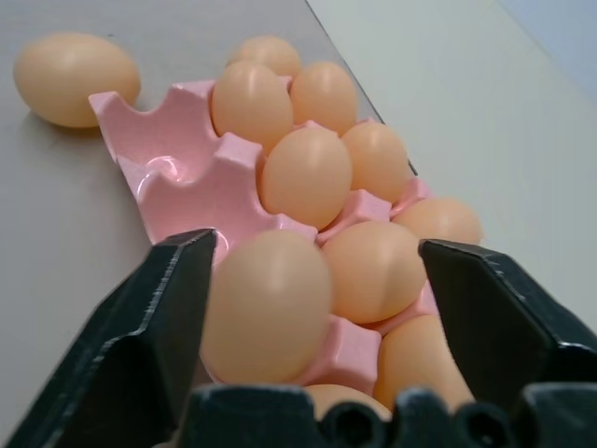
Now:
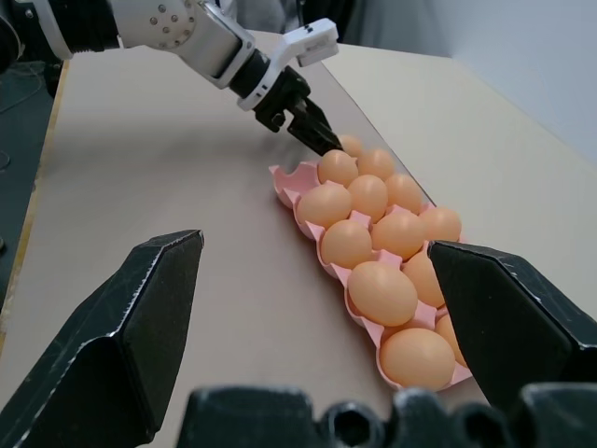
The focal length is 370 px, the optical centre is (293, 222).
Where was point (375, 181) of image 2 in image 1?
[327, 142]
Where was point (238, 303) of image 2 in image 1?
out of view
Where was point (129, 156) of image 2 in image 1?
out of view
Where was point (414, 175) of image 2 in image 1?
[376, 110]
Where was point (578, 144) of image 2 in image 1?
[559, 68]
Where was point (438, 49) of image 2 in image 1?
out of view
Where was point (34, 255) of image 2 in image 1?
out of view
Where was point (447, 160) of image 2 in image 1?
[418, 83]
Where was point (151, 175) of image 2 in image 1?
out of view
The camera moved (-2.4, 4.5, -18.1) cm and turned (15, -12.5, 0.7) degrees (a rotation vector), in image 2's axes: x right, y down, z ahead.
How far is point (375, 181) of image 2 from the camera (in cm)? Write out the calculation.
Same point in image 1: (327, 142)
Lens distortion: small
Without the rotation = (327, 142) rotated by (-15, 12.5, -0.7) degrees = (410, 238)
Shift in y = 238 - 181 = 57 px
Pixels from centre = 238 - 222 = 16 px
Depth = (focal length × move down - pixels from centre × move ahead) / shift = (370 × 4.5 - 16 × (-18.1)) / 57 = (1665 - (-289.6)) / 57 = 1954.6 / 57 = 34.3 cm
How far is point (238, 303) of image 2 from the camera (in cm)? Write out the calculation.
Same point in image 1: out of view, so can't triangulate
Estimated depth ≈ 27.0 cm
